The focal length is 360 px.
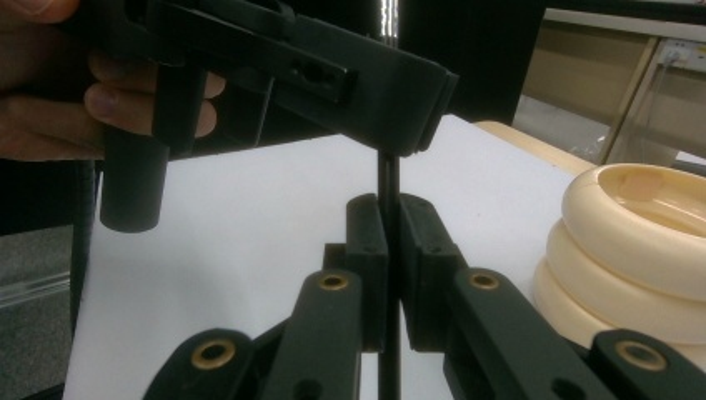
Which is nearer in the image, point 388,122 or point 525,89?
point 388,122

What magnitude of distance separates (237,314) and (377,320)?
0.635 feet

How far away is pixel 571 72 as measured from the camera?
129.3cm

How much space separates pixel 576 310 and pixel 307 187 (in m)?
0.258

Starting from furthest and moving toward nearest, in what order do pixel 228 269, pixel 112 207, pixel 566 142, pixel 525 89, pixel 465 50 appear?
pixel 525 89
pixel 566 142
pixel 465 50
pixel 228 269
pixel 112 207

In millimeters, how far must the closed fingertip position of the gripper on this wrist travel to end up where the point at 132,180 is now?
131

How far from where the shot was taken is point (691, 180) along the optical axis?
0.726ft

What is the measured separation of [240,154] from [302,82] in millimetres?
378

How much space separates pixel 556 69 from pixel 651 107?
1.185ft

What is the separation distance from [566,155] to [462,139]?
14.8 cm

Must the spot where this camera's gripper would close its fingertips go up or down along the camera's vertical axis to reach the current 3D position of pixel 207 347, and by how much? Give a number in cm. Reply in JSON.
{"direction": "down", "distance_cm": 1.6}

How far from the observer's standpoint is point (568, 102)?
1.326 metres

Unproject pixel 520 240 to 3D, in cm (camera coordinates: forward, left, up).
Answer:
(31.7, -14.8, -3.6)

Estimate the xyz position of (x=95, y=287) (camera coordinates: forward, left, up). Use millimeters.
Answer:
(260, 185, -63)

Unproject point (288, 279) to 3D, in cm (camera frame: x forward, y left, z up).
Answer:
(27.2, 4.7, -6.0)

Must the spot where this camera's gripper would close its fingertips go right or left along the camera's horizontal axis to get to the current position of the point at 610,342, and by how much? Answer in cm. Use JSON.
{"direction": "right", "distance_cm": 3.1}

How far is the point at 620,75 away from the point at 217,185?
4.326 ft

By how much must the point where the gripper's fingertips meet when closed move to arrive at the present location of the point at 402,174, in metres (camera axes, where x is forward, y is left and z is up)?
(0.298, -0.048, 0.036)

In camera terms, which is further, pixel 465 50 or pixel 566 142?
pixel 566 142

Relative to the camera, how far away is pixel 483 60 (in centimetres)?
101.6

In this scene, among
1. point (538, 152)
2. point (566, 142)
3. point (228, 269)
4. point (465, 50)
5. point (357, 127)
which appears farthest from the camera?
point (566, 142)

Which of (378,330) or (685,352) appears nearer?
(378,330)

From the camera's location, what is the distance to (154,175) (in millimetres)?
178

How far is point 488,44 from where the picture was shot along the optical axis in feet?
3.311

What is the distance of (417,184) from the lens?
15.49 inches

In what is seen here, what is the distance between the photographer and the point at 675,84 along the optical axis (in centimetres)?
101.5

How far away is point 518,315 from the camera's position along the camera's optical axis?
60 millimetres
